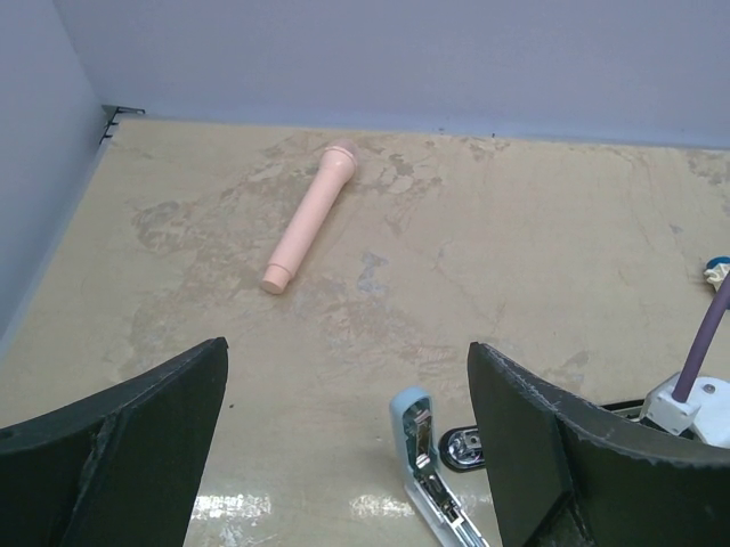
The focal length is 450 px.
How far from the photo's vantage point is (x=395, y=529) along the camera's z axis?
0.353 m

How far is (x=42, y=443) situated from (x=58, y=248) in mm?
516

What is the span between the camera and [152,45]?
0.584m

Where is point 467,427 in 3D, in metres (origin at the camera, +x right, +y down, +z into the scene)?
(0.085, 0.136, 0.399)

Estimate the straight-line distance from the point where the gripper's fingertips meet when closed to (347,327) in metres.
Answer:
0.311

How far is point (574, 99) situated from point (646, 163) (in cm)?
14.7

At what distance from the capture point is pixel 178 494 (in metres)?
0.108

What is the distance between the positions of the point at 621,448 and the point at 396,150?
0.607 m

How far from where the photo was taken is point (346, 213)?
553 millimetres

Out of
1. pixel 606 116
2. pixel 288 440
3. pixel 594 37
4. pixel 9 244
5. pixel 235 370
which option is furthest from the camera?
pixel 606 116

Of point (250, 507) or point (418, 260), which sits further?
point (418, 260)

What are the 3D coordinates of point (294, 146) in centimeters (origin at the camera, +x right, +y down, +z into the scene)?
(-10.8, -18.3, 62.2)

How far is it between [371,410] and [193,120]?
492mm

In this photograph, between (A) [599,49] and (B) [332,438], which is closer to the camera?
(B) [332,438]

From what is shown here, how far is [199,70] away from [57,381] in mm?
441

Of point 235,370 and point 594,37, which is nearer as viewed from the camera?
point 235,370

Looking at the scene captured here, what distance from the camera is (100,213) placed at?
20.43 inches

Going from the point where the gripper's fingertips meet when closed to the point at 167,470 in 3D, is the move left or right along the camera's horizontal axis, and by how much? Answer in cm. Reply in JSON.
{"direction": "left", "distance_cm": 3.9}

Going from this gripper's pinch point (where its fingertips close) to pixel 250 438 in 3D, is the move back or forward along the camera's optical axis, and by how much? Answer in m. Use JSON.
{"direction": "forward", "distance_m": 0.236}

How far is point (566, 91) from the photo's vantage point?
2.151 ft

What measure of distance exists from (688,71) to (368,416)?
2.190ft

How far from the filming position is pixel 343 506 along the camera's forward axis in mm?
359

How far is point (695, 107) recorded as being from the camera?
2.247ft

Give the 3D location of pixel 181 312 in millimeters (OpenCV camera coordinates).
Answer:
(-194, 36, 451)

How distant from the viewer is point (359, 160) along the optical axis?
0.617 m

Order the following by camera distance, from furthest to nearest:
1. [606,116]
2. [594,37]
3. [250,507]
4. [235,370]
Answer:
[606,116]
[594,37]
[235,370]
[250,507]

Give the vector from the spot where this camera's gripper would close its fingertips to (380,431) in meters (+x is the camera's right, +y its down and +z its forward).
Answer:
(0.015, 0.114, 0.250)
